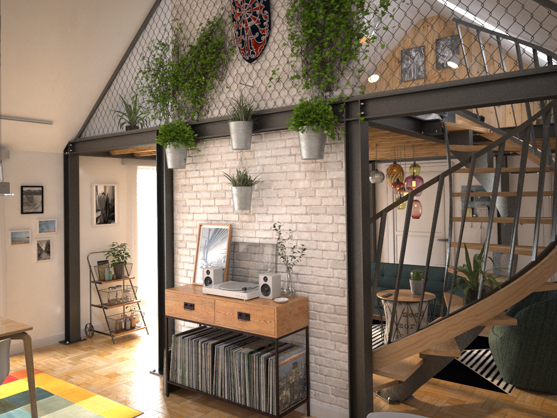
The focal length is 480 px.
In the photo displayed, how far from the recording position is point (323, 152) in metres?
3.71

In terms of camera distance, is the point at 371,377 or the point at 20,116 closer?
the point at 371,377

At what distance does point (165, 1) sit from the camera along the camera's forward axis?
16.5 feet

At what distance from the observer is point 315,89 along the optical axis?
3.89m

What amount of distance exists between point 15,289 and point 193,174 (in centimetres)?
272

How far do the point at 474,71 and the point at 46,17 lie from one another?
243 inches

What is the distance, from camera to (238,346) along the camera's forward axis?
396cm

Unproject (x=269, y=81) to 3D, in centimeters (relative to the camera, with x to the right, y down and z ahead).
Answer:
(-8, -92, 418)

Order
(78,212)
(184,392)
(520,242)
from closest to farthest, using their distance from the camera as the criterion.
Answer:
1. (184,392)
2. (78,212)
3. (520,242)

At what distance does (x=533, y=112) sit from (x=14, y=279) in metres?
7.38

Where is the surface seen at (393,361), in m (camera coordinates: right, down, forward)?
(0.86, 1.30, 3.63)

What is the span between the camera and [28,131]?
555 cm

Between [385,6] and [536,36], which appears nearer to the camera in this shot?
[385,6]

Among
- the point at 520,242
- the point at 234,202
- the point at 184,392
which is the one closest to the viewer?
the point at 234,202

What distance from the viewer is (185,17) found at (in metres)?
4.86

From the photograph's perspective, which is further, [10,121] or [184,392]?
[10,121]

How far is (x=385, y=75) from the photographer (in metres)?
8.60

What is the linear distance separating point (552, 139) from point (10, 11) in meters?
5.81

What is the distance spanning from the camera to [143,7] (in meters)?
5.07

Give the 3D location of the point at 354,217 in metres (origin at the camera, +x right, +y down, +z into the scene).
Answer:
(0.58, 0.22, 3.66)

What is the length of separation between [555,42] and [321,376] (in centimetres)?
339

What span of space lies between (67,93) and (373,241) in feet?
18.3

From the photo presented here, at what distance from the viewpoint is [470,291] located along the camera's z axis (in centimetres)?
361
